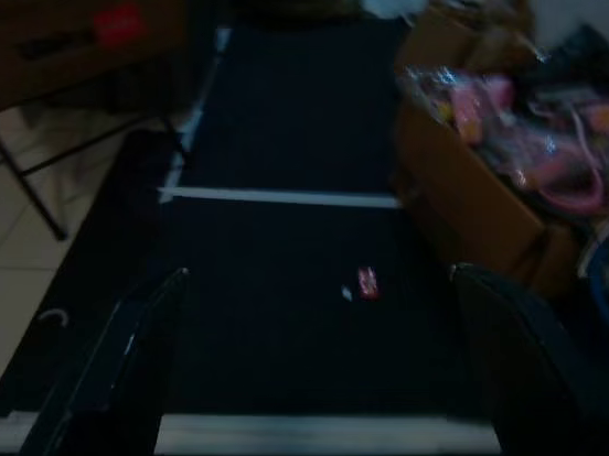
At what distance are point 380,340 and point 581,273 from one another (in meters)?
0.36

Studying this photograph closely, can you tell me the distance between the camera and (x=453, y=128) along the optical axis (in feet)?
2.80

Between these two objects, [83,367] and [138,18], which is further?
[138,18]

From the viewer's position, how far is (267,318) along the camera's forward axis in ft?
2.90

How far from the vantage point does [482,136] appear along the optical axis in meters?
0.83

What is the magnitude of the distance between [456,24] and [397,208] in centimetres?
58.8

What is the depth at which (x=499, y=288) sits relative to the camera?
0.09 m

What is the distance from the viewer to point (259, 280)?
0.95 m

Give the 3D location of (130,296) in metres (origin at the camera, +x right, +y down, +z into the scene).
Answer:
(-0.034, 0.013, 0.085)

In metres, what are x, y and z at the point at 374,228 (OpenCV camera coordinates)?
(0.167, 0.001, 1.065)

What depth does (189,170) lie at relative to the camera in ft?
3.93

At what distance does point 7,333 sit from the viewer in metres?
0.86

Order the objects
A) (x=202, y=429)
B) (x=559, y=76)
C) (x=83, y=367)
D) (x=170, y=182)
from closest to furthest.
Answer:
(x=83, y=367), (x=202, y=429), (x=559, y=76), (x=170, y=182)

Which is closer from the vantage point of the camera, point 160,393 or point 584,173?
point 160,393

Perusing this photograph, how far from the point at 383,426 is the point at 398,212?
522 mm

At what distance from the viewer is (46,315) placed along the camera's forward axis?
883 mm

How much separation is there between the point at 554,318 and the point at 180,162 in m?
1.22
